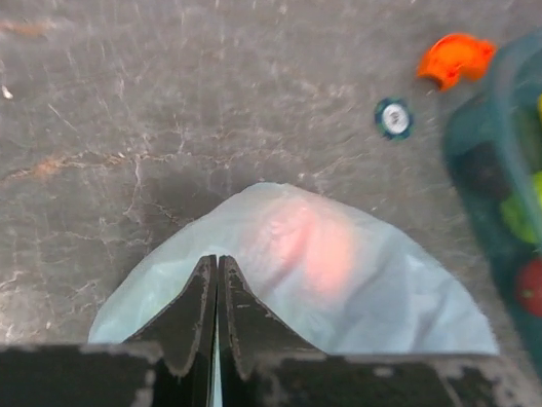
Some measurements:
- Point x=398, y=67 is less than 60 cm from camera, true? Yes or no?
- yes
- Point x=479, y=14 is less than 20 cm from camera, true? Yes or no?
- no
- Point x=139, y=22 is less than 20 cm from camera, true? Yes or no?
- no
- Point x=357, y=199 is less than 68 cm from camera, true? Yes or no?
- yes
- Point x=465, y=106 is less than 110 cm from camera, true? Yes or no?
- yes
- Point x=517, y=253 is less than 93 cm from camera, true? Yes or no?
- yes
